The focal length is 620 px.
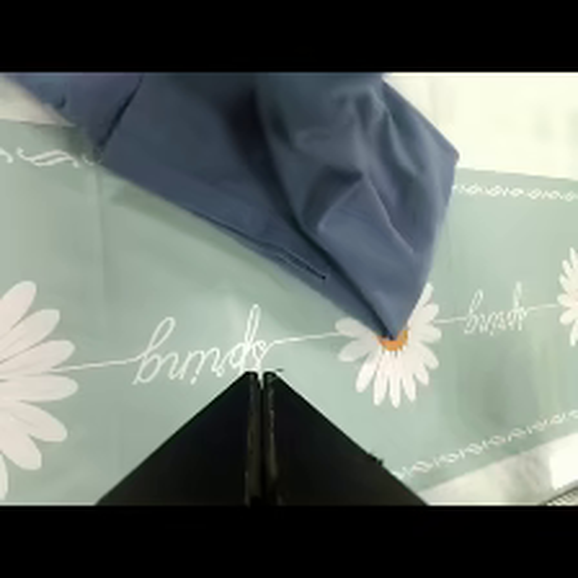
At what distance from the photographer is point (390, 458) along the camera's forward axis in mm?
475

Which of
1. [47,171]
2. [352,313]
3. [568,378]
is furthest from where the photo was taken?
[568,378]

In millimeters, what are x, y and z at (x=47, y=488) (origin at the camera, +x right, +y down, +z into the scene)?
(-115, 99, 322)

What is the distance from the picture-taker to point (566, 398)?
636 mm

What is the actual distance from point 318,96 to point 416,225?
14.0 cm

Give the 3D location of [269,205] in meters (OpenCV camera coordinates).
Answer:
(0.000, -0.064, 0.419)

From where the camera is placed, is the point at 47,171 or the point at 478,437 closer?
the point at 47,171

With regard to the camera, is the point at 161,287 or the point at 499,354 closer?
the point at 161,287

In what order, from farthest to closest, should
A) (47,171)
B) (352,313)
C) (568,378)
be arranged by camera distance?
(568,378)
(352,313)
(47,171)

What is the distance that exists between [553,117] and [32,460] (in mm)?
608

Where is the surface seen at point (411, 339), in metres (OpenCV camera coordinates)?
(0.114, 0.032, 0.499)

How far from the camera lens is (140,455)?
1.163 feet

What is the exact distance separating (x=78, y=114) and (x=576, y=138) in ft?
1.853

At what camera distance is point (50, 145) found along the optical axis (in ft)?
1.106

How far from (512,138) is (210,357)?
404mm

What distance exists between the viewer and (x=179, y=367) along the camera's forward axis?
1.225ft

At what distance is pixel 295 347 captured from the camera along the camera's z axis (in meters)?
0.427

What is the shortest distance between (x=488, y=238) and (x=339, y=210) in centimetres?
21.5

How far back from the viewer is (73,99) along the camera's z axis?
0.345 metres

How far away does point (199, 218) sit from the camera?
39.0 centimetres

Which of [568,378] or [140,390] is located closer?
[140,390]

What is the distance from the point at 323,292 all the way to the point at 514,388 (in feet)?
0.820

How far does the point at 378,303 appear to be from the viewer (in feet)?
1.515
